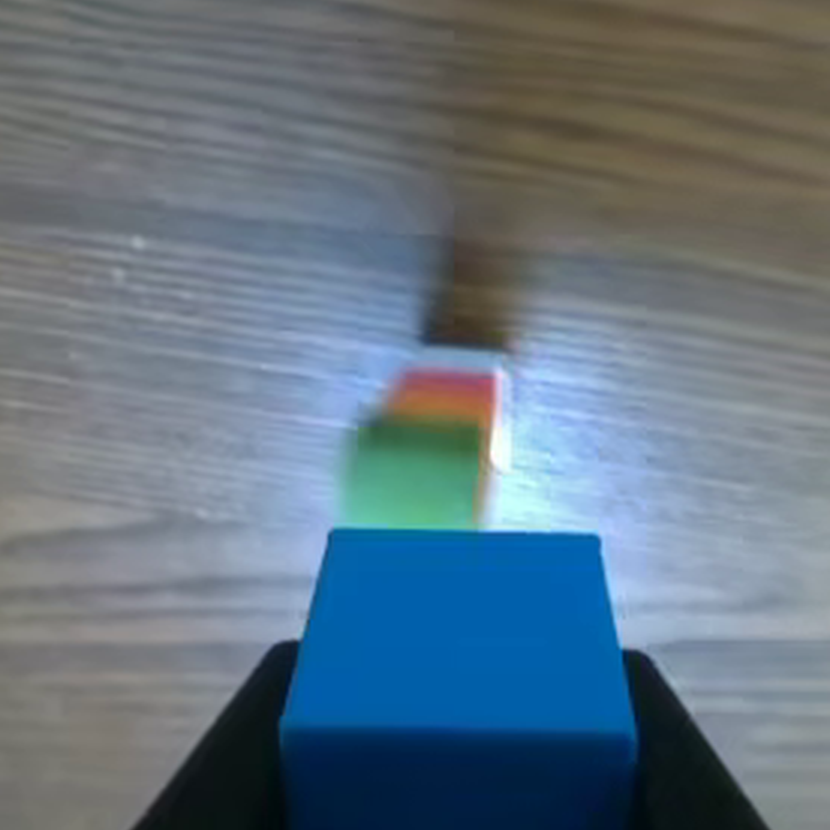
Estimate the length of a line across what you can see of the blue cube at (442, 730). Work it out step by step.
True span: about 2.7 cm
Edge pixels: (281, 730), (633, 730)
Span in pixels = 633 - 281 = 352 px
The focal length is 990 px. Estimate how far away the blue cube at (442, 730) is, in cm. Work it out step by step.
Depth = focal length * true span / span in pixels = 990 * 2.7 / 352 = 7.6 cm
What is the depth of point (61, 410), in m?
0.289
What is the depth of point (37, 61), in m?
0.270
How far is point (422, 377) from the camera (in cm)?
24.5
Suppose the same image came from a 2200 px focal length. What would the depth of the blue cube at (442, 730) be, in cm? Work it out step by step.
Depth = focal length * true span / span in pixels = 2200 * 2.7 / 352 = 16.9 cm
